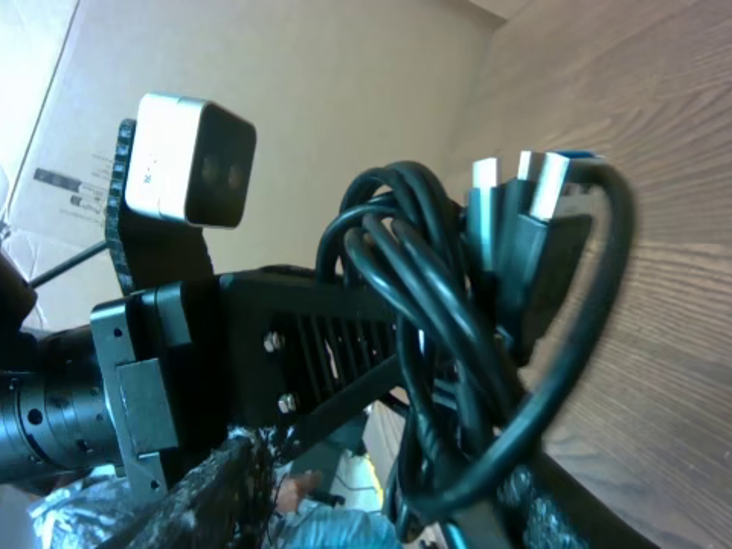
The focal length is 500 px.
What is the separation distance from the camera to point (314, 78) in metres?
0.87

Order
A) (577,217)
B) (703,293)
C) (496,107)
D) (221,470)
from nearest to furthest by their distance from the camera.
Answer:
1. (221,470)
2. (577,217)
3. (703,293)
4. (496,107)

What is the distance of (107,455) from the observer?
18.0cm

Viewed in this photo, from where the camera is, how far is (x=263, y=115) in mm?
862

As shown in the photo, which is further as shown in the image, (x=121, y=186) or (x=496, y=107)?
(x=496, y=107)

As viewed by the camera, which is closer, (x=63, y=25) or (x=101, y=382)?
(x=101, y=382)

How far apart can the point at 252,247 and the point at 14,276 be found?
2.292ft

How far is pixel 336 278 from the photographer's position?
0.17 m

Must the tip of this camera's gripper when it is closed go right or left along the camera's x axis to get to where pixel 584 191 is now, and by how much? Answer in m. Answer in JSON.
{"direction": "right", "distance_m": 0.042}

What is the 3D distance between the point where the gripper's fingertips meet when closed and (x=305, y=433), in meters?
0.08

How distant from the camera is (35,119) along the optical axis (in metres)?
0.80

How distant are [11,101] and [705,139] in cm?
93.5

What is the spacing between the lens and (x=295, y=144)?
2.876 ft

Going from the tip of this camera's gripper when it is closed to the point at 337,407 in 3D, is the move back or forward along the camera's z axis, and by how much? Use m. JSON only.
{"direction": "forward", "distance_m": 0.070}

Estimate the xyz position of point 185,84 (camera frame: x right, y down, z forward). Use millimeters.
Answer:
(-299, -316, 836)

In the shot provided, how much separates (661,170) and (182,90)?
74.1 centimetres

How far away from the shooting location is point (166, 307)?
0.489 feet

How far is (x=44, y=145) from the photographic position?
2.654 ft

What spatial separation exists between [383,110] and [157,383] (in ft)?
2.70

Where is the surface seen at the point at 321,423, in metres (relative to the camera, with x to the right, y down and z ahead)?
(-0.015, 0.049, 0.164)

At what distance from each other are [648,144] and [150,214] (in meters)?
0.40

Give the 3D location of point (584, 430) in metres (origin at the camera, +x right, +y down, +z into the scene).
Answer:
(0.172, 0.122, 0.379)

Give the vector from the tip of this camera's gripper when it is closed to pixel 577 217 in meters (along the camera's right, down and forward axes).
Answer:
(0.040, -0.046, 0.008)

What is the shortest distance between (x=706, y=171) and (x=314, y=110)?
66.9cm

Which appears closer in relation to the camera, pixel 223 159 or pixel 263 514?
pixel 263 514

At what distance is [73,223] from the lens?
2.716ft

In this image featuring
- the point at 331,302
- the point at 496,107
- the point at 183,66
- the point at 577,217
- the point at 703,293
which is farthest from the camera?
the point at 183,66
